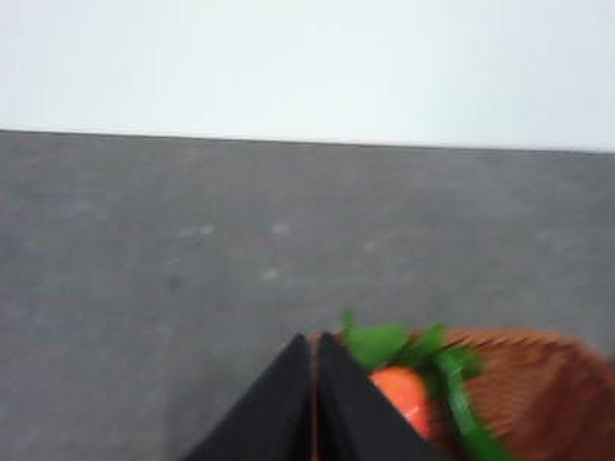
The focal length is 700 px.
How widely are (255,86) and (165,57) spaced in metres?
0.106

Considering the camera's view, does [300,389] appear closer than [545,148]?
Yes

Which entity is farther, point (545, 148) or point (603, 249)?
point (545, 148)

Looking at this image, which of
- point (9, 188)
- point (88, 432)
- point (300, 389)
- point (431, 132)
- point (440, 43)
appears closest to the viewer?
point (300, 389)

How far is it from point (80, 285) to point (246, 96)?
0.338 meters

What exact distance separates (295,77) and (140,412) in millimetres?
466

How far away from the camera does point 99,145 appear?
76.1 cm

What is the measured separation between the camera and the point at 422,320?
0.553 meters

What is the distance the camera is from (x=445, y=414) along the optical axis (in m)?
0.412

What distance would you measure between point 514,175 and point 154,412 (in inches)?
20.98

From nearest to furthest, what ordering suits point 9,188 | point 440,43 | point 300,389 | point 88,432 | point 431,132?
1. point 300,389
2. point 88,432
3. point 9,188
4. point 440,43
5. point 431,132

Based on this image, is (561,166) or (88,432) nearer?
(88,432)

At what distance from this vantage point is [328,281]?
585 millimetres

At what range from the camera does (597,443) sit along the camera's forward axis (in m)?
0.407

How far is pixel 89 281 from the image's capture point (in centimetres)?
54.8

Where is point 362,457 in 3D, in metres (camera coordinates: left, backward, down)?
(-0.007, -0.086, 0.027)

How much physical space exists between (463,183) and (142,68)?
37.8cm

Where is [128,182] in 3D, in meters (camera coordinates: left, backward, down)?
(0.177, -0.695, -0.048)

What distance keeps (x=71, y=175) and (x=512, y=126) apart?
0.534 meters

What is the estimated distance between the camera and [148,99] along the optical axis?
782 mm

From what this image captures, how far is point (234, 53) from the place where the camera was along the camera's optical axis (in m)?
0.770

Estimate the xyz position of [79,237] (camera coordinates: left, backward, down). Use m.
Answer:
(0.194, -0.601, 0.005)

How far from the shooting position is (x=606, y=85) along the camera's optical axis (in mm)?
870
